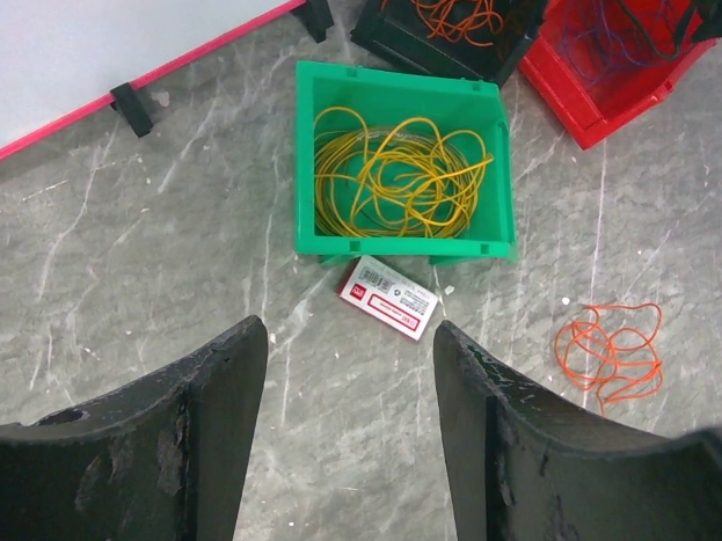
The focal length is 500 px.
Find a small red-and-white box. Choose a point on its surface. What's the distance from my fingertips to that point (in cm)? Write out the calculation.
Where the fingertips would meet: pixel (349, 324), depth ≈ 14.9 cm
Small red-and-white box: pixel (379, 291), depth ≈ 37.2 cm
Forward = object depth - fingertip depth = 37.2 - 14.9 = 22.3 cm
Right of the fingertips ≈ 1.3 cm
Down from the fingertips ≈ 0.1 cm
Straight-line distance = sqrt(forward^2 + right^2 + down^2) = sqrt(22.3^2 + 1.3^2 + 0.1^2) = 22.3 cm
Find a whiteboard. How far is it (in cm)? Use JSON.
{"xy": [7, 57], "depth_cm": 28.6}
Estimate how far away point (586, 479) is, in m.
0.047
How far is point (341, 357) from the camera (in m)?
0.374
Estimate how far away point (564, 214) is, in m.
0.449
